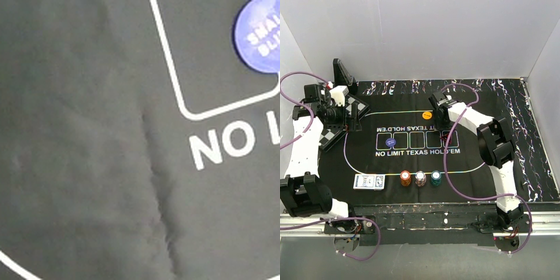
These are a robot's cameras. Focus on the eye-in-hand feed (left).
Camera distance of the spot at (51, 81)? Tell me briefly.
32.6 centimetres.
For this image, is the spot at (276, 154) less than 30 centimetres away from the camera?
no
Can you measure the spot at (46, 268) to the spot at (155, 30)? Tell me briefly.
16.3 centimetres
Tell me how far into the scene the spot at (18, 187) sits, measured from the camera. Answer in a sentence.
Its depth is about 32.9 centimetres.
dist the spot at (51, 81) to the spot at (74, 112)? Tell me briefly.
Close to 2.2 centimetres.
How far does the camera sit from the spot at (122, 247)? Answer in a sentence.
It's about 34.5 centimetres away.
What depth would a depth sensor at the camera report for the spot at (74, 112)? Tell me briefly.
Estimated at 33.0 centimetres.
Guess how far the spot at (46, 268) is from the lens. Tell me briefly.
33.8 centimetres, roughly.
